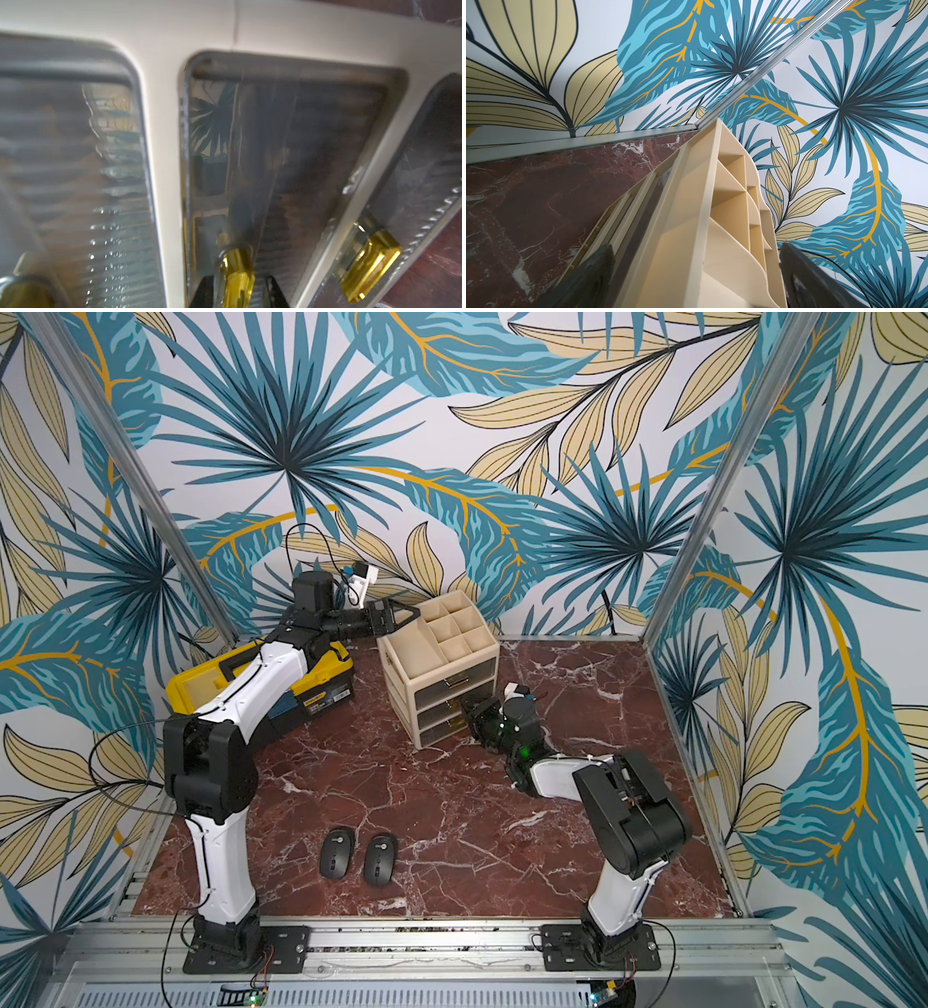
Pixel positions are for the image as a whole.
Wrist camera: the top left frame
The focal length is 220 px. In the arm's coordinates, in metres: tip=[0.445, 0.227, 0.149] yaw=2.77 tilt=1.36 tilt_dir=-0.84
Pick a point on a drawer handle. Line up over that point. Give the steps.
Drawer handle: at (234, 294)
Spot straight below the gripper: (236, 286)
Gap right in the picture: about 0.008 m
Gap up in the picture: about 0.002 m
Picture right, in the arm's axes = (cos(yaw), sin(yaw)) = (cos(2.77), sin(2.77)) = (-0.932, 0.363)
Picture up, in the arm's axes = (-sin(yaw), cos(yaw)) = (-0.363, -0.932)
Move = gap right * picture right + gap up * picture up = 0.008 * (-0.932, 0.363) + 0.002 * (-0.363, -0.932) = (-0.008, 0.001) m
New position = tip + move = (0.445, 0.227) + (-0.008, 0.001) = (0.437, 0.228) m
Length of the move = sqrt((-0.008)^2 + 0.001^2) = 0.008 m
Already lined up (within 0.02 m)? 0.008 < 0.02, so yes
